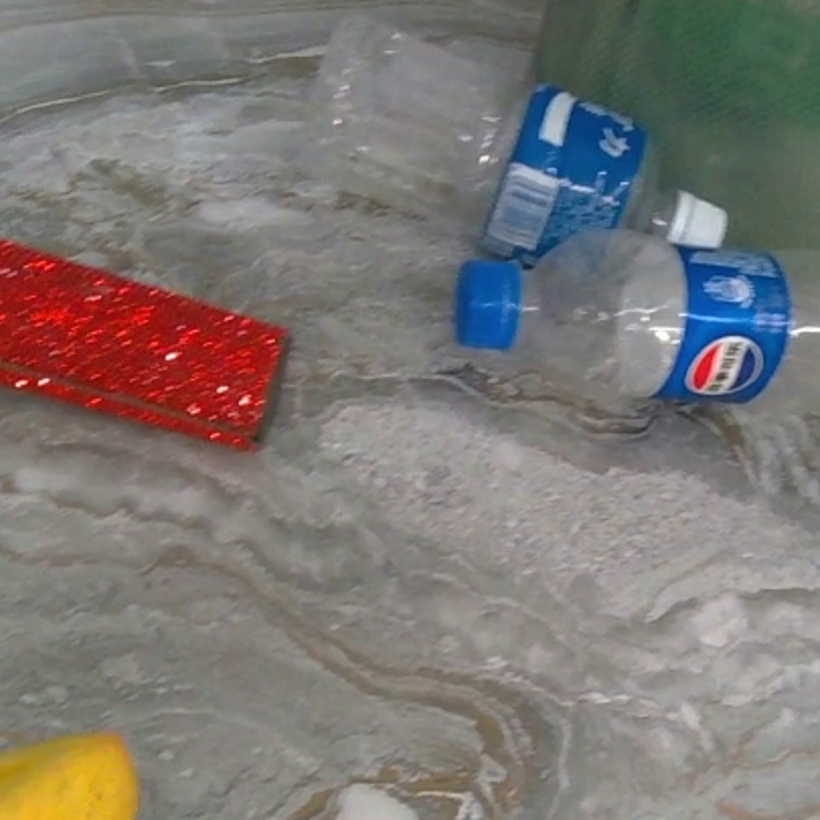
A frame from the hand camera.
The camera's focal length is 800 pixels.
Query: Compute the depth of the bin @ (x=810, y=92) in camera coordinates.
[a] 31.7 inches [b] 10.8 inches [c] 54.4 inches [d] 18.5 inches
Result: [b]
Query: Q: lateral offset of the bin @ (x=810, y=92) from the end effector's fingertips.
[a] left 3.9 inches [b] right 3.9 inches
Result: [b]
Query: Is moving up or moving down in the wrist cam view what aims the gripper at the bin @ (x=810, y=92)?
[a] up [b] down
Result: [a]
